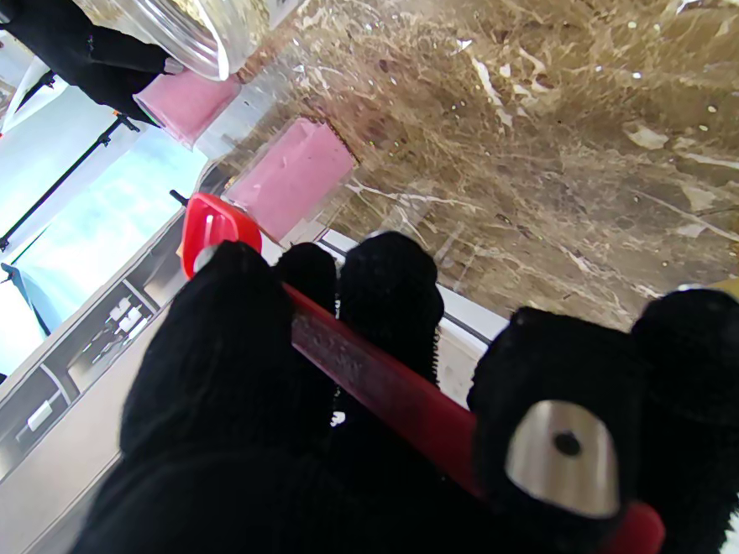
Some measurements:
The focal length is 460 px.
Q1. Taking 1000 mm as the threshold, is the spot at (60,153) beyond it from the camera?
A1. Yes.

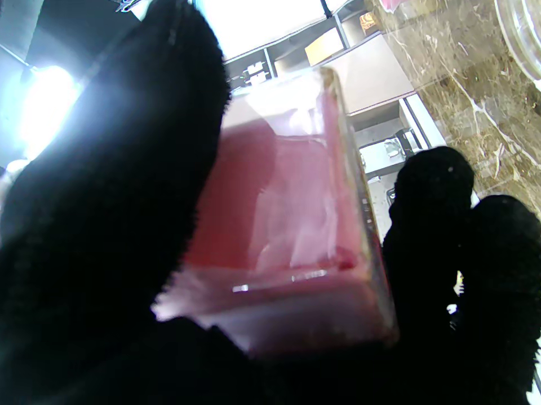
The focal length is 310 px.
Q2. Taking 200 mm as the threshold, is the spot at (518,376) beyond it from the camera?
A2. No.

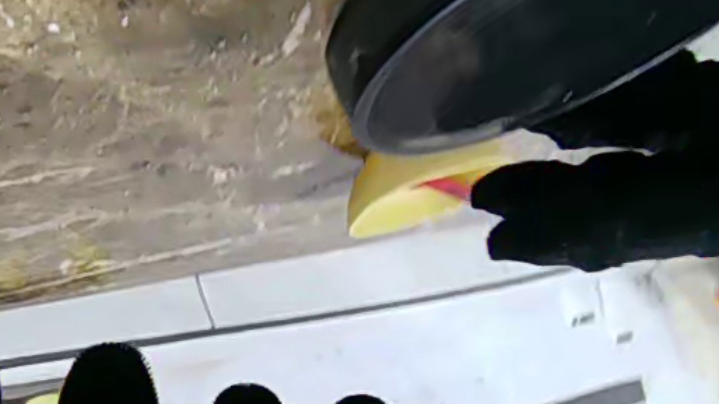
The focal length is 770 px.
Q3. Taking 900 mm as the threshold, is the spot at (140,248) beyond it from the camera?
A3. No.

